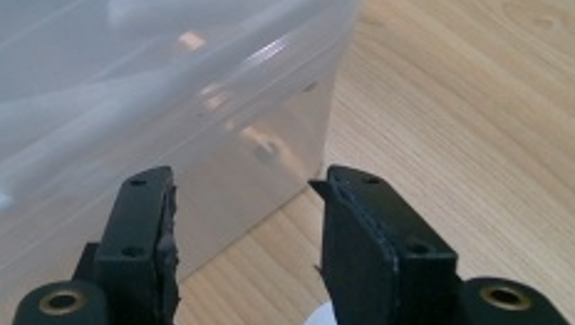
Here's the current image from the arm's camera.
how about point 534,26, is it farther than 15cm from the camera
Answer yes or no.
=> yes
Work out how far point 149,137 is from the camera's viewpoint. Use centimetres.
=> about 15cm
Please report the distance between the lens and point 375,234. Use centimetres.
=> about 8cm
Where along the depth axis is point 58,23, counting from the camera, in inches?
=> about 5in
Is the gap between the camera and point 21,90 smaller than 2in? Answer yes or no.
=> no
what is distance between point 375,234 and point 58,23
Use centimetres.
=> about 9cm
